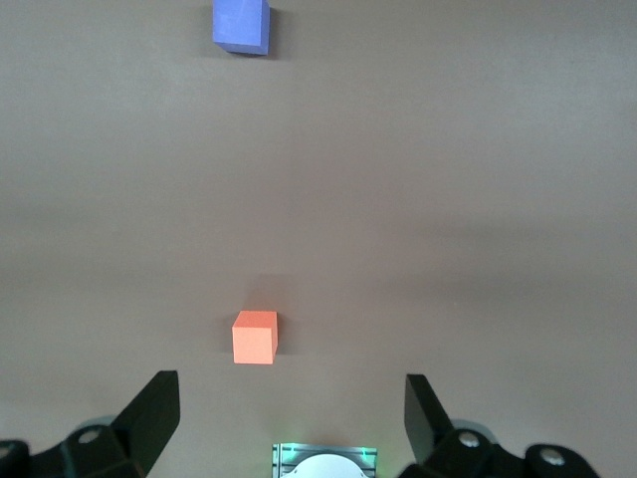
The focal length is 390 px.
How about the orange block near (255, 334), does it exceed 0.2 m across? nope
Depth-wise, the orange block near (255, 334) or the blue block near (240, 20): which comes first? the blue block
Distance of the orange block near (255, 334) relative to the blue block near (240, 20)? about 0.428 m
